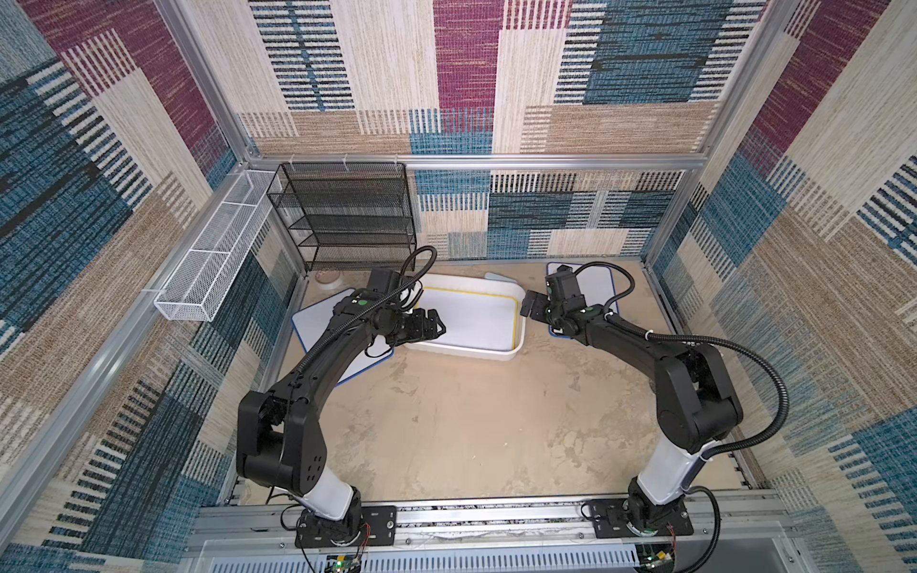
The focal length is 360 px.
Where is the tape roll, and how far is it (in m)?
(328, 279), 1.185 m
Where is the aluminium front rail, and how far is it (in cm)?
(544, 523), 76.6 cm
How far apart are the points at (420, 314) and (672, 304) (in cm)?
85.7
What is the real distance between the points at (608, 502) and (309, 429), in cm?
65.5
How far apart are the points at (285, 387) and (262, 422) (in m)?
0.061
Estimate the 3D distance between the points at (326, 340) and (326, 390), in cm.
8.2
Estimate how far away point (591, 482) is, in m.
0.806
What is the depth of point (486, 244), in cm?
122.1
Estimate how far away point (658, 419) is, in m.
0.537
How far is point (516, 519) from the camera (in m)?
0.768
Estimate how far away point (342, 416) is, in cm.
92.6
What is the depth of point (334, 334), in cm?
55.8
